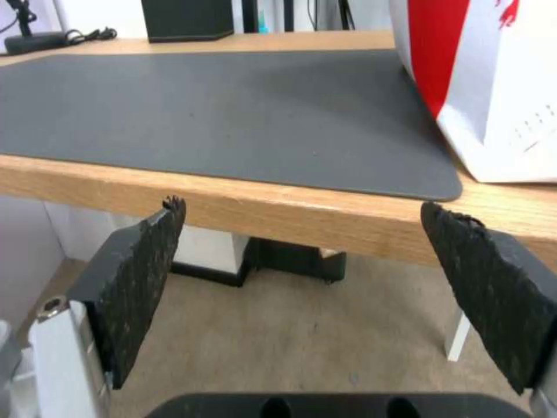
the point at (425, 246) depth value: 16.7 cm
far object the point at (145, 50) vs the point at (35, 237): the point at (35, 237)
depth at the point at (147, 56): 59.0 cm
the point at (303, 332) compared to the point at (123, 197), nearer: the point at (123, 197)
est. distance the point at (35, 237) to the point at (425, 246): 160.4 cm
